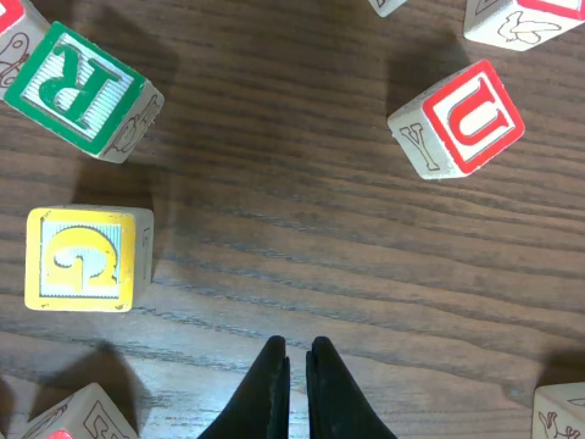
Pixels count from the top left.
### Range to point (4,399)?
14.4 centimetres

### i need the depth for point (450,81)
13.1 centimetres

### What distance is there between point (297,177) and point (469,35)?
9.1 centimetres

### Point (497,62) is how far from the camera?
16.5 centimetres

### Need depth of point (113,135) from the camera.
11.8 centimetres

